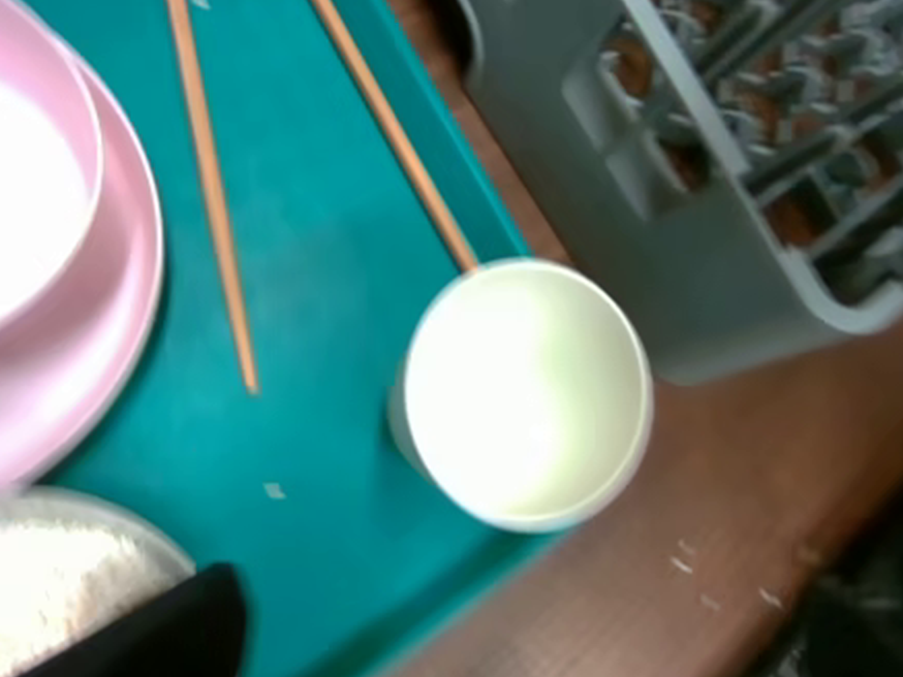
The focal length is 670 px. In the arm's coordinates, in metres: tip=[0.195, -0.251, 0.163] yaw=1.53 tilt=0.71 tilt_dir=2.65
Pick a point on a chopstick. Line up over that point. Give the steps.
Chopstick: at (230, 287)
Spot straight below the gripper: (368, 523)
Gap right in the picture ~ -0.054 m
Gap up in the picture ~ 0.085 m
Picture right, in the arm's axes = (cos(yaw), sin(yaw)) = (cos(1.53), sin(1.53)) = (0.041, 0.999)
Picture up, in the arm's axes = (-sin(yaw), cos(yaw)) = (-0.999, 0.041)
Move = gap right * picture right + gap up * picture up = -0.054 * (0.041, 0.999) + 0.085 * (-0.999, 0.041) = (-0.087, -0.050) m
Target = tip + move = (0.195, -0.251) + (-0.087, -0.050) = (0.108, -0.301) m
Distance to move = sqrt((-0.087)**2 + (-0.050)**2) = 0.100 m
Lined up to begin with (within 0.02 m)? 0.100 >= 0.02, so no
